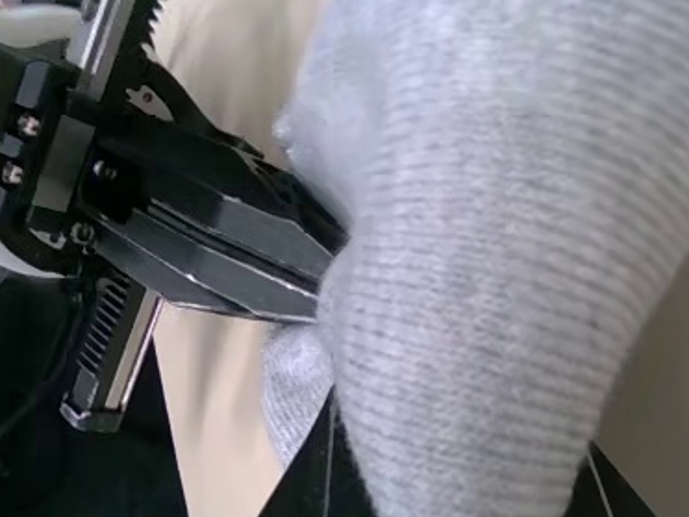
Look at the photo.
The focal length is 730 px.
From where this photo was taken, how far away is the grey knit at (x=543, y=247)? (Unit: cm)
5.3
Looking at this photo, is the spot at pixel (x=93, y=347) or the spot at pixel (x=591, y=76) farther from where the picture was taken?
spot at pixel (x=93, y=347)
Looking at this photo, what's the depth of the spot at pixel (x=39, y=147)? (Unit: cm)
14.7
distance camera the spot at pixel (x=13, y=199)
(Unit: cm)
15.0
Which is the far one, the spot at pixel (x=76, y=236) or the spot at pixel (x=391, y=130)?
spot at pixel (x=76, y=236)
